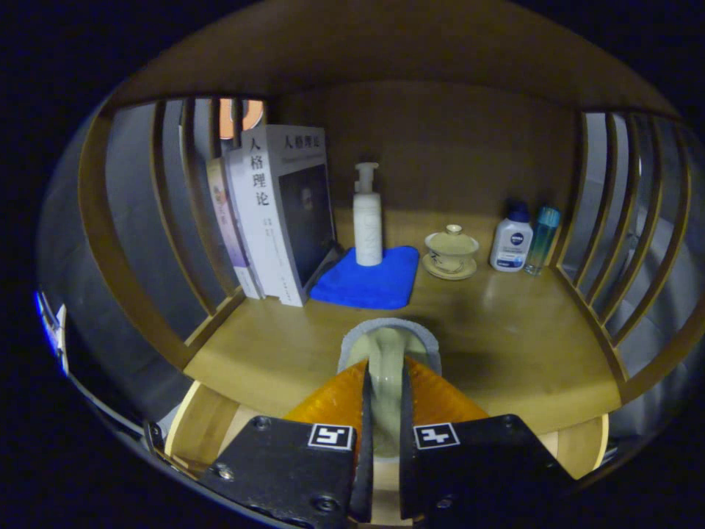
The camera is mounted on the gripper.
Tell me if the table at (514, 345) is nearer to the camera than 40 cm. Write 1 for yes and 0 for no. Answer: 1
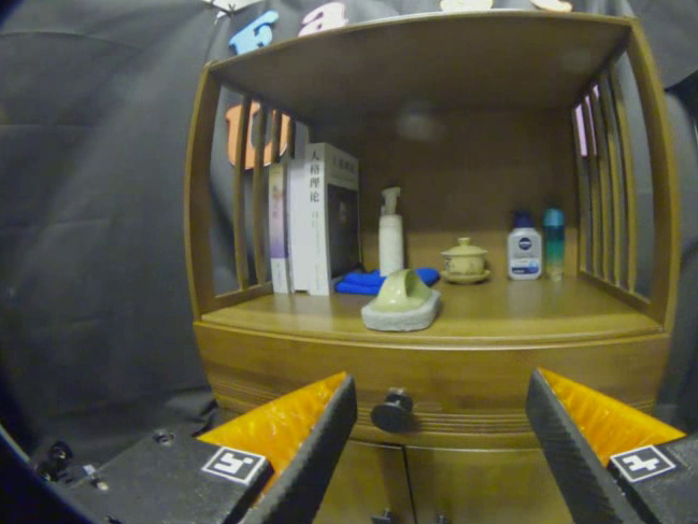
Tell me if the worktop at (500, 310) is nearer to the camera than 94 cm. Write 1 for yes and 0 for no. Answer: 1
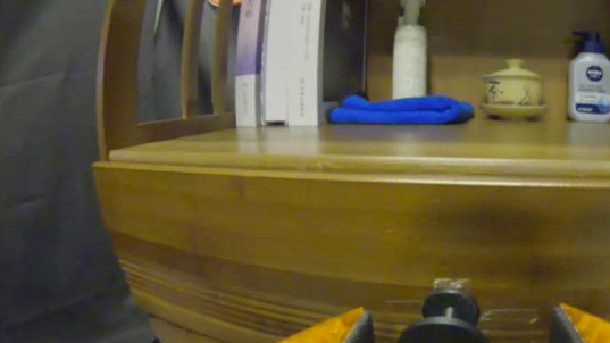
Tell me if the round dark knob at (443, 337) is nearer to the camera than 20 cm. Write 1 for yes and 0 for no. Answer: 1
